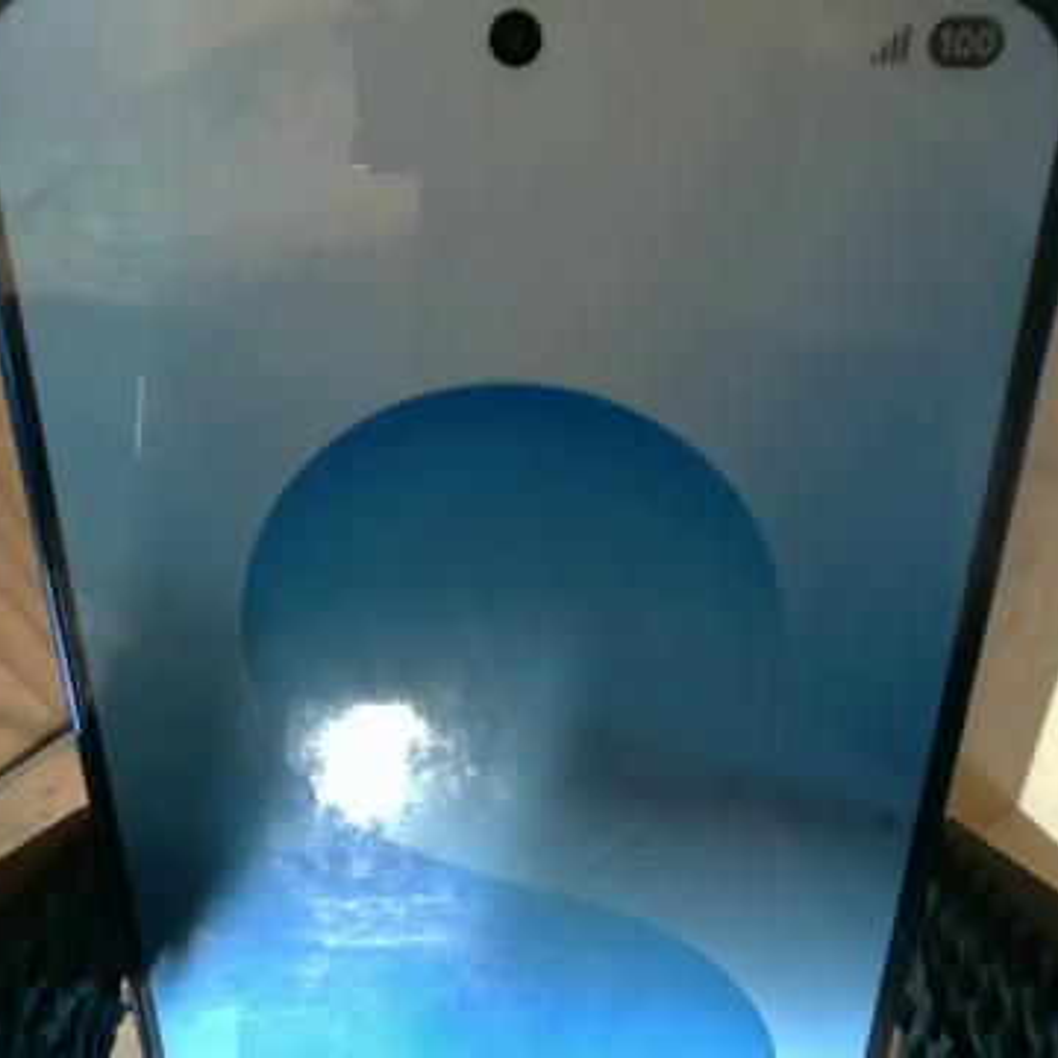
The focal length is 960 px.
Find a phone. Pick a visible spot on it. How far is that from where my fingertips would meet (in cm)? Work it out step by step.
Where the fingertips would meet: at (514, 868), depth ~ 9.5 cm
Phone: at (521, 298), depth ~ 6.9 cm
Forward = object depth - fingertip depth = 6.9 - 9.5 = -2.6 cm
Right of the fingertips ~ 0.1 cm
Down from the fingertips ~ -5.0 cm
Total distance = sqrt(forward**2 + right**2 + down**2) = sqrt((-2.6)**2 + 0.1**2 + (-5.0)**2) = 5.6 cm
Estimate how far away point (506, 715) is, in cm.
8.1
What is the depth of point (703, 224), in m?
0.07
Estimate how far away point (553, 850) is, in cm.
8.6
